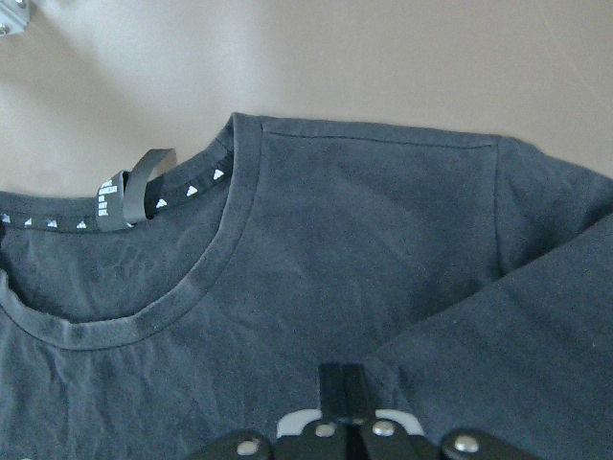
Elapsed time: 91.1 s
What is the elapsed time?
The elapsed time is 91.1 s.
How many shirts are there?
There is one shirt.
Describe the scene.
A dark blue-grey T-shirt lies on a plain beige surface, with its neckline at the left and a sleeve folded over at the right. A dark label sticks up from the inside of the collar, next to a neck tape with small white marks. Part of a black gripper shows at the bottom edge, and a bit of metal hardware is in the top left corner.
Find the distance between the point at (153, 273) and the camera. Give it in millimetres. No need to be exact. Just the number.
246
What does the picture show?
It shows a dark T-shirt lying on a beige surface, with a robot gripper at the bottom edge.
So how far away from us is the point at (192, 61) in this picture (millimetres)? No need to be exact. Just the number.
282
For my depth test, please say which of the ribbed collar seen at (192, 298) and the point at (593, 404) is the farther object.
ribbed collar seen at (192, 298)
